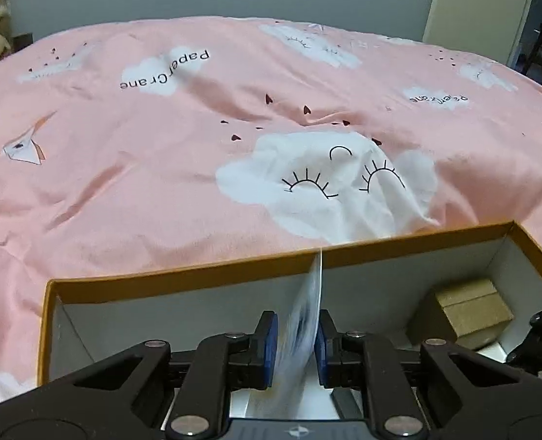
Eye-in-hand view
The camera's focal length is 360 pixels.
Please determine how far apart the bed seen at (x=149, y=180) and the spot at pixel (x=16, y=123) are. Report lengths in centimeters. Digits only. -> 30.1
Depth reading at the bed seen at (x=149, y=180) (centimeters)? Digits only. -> 34.7
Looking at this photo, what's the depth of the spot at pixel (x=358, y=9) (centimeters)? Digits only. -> 177.1
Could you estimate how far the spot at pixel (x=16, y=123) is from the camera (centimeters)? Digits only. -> 43.8
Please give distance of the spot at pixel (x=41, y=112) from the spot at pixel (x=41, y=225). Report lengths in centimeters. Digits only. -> 26.9
